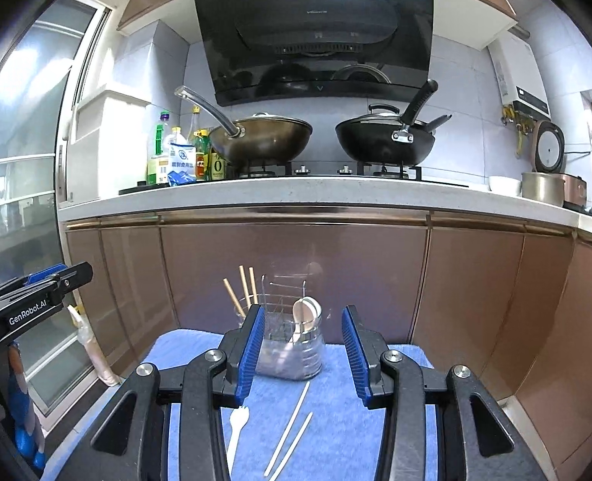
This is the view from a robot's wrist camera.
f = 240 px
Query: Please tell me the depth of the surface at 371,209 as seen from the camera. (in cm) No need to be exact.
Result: 40
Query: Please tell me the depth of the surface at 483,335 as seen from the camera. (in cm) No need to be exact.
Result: 43
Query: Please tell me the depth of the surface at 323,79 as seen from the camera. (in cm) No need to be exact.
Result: 77
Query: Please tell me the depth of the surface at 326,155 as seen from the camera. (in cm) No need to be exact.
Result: 93
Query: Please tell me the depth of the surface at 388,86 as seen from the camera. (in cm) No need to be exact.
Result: 75
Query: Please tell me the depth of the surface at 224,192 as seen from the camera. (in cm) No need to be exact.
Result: 42
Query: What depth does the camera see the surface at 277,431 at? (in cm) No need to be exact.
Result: 26
